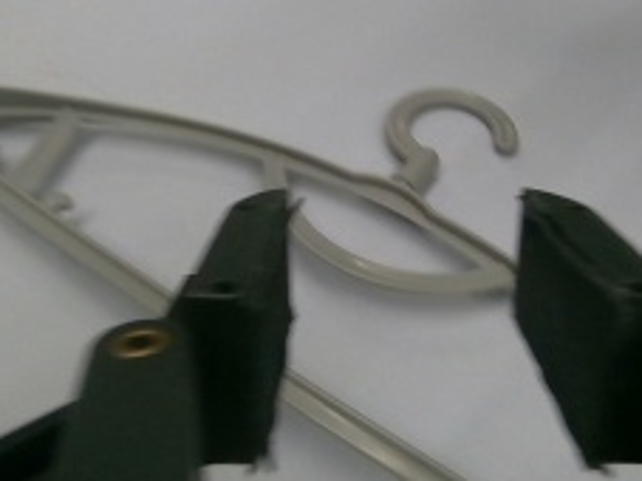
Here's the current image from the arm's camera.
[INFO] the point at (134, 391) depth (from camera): 66 mm
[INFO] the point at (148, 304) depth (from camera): 247 mm
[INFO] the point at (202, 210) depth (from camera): 274 mm
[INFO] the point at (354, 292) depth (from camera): 248 mm
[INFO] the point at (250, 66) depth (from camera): 335 mm
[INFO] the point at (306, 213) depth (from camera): 273 mm
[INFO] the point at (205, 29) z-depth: 357 mm
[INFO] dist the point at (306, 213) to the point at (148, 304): 77 mm
